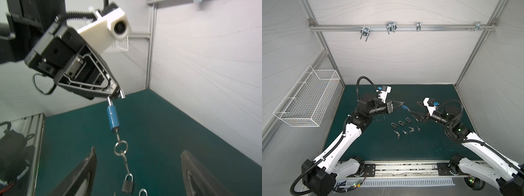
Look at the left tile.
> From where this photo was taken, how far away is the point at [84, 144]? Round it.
~50 cm
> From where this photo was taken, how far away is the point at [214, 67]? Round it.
~47 cm
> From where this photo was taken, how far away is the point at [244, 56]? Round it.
~37 cm
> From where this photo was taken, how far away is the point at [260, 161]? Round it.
~41 cm
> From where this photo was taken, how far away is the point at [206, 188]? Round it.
~6 cm
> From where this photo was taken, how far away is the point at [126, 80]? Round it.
~85 cm
